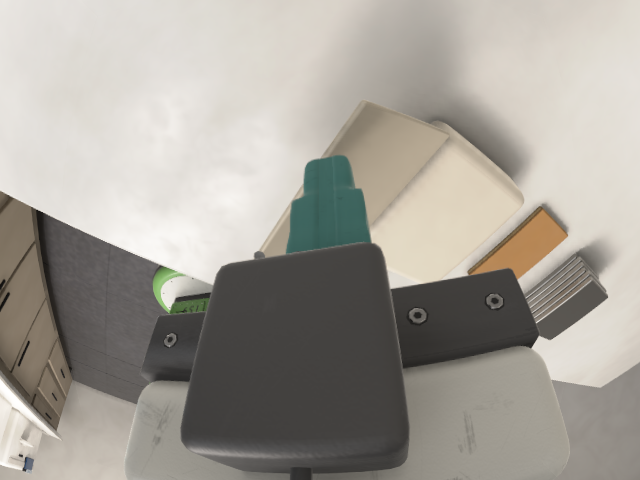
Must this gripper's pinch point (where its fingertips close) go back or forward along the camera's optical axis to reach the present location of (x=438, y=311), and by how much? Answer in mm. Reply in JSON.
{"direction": "back", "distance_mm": 89}

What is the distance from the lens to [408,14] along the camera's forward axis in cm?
21.9

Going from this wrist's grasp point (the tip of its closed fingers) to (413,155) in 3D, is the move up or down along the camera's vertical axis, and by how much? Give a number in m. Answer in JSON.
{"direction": "up", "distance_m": 0.035}

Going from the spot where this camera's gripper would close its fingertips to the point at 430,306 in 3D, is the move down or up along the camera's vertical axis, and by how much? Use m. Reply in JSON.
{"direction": "down", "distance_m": 0.042}

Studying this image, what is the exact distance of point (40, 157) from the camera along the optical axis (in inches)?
11.40

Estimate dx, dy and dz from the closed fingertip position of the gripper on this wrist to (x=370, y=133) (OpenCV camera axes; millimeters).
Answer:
(22, -30, 16)

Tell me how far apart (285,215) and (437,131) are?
0.418 feet

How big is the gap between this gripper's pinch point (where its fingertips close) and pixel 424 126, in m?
0.092

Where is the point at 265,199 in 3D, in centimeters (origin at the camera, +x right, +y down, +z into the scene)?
(-5.8, -4.3, 34.7)

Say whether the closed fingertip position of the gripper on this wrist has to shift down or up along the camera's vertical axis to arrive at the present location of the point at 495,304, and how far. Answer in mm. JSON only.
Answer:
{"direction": "down", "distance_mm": 42}

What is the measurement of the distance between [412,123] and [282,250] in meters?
0.122

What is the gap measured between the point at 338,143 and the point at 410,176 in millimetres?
122

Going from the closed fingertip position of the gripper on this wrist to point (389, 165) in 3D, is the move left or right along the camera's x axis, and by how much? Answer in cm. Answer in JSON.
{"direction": "right", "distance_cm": 4.2}

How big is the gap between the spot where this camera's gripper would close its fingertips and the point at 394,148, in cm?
7.2

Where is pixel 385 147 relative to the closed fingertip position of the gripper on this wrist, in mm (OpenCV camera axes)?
(35, -29, 40)

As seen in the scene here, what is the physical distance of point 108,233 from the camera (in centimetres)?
37.5

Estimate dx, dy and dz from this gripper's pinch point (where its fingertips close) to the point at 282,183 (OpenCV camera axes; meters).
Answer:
(-0.044, -0.030, 0.178)

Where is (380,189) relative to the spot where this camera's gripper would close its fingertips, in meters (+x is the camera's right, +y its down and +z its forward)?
(0.041, -0.011, 0.092)

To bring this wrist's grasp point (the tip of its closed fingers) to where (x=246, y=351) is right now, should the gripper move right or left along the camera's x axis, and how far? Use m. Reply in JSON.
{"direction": "left", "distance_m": 0.016}

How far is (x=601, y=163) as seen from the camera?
0.305 m
